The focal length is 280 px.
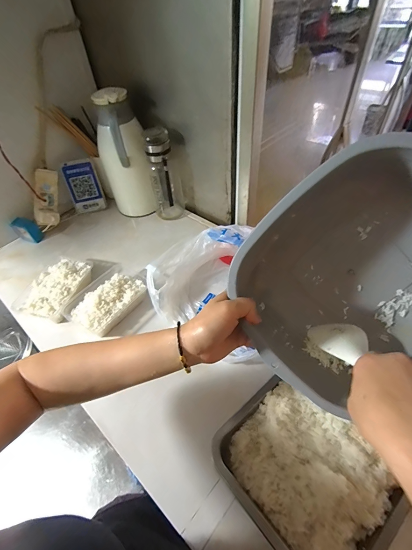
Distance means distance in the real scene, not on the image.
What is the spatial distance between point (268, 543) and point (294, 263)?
35.6 cm

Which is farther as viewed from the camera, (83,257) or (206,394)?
(83,257)

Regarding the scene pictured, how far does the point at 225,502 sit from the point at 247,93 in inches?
26.15

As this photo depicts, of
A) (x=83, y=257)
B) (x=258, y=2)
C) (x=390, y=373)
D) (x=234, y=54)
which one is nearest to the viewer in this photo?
(x=390, y=373)

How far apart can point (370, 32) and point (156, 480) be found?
44.07 inches

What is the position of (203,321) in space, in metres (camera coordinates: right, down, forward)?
(-0.002, 0.050, 0.301)

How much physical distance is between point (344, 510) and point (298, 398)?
128mm

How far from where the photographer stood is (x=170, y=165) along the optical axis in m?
0.744

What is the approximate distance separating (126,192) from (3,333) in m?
0.567

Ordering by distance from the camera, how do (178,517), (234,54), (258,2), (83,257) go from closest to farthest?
(178,517) < (258,2) < (234,54) < (83,257)

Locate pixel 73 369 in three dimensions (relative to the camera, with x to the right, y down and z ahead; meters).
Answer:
(-0.152, 0.108, 0.319)

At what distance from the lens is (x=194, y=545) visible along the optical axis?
13.91 inches

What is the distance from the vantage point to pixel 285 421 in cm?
38.7

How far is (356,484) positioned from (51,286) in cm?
62.1

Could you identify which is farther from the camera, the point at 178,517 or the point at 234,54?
the point at 234,54

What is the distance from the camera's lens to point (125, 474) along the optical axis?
0.616 m

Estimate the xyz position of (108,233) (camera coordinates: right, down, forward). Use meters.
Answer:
(-0.280, -0.120, 0.796)

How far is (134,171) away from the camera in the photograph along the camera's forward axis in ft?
2.382

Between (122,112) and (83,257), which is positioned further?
(83,257)

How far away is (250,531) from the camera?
0.357 meters

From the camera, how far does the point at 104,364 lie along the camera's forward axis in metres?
0.321

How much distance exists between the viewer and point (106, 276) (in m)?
0.620

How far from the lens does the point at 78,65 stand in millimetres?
703
